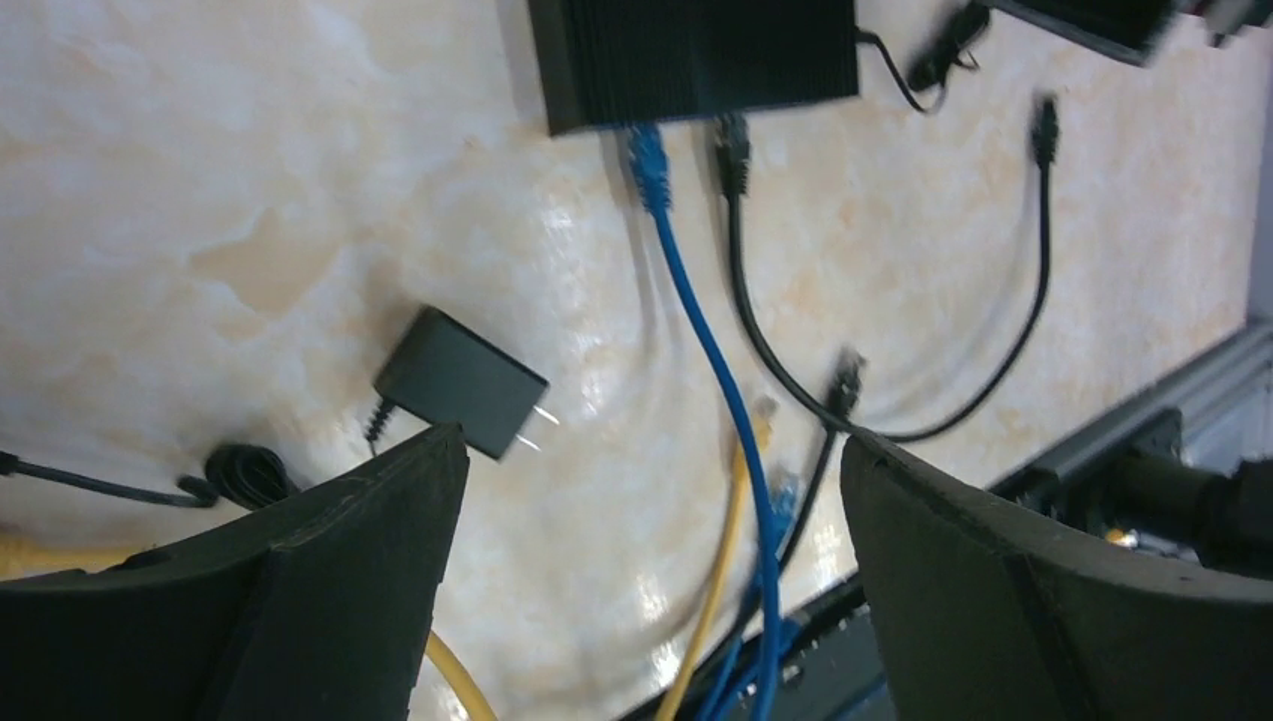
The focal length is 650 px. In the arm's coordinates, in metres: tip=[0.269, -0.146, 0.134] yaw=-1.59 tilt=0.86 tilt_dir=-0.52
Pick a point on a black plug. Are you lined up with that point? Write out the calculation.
Black plug: at (448, 379)
Where the gripper would land if it went straight down: (515, 382)
Error right in the picture ≈ -0.023 m
Error up in the picture ≈ 0.003 m
Picture right, in the arm's axes = (cos(yaw), sin(yaw)) = (cos(-1.59), sin(-1.59)) = (-0.019, -1.000)
Picture up, in the arm's axes = (-sin(yaw), cos(yaw)) = (1.000, -0.019)
Move = error right × picture right + error up × picture up = -0.023 × (-0.019, -1.000) + 0.003 × (1.000, -0.019) = (0.003, 0.023) m
Target = tip + move = (0.269, -0.146) + (0.003, 0.023) = (0.272, -0.123) m
Distance to move = √(0.003² + 0.023²) = 0.023 m
Lined up (within 0.02 m)? 0.023 ≥ 0.02, so no
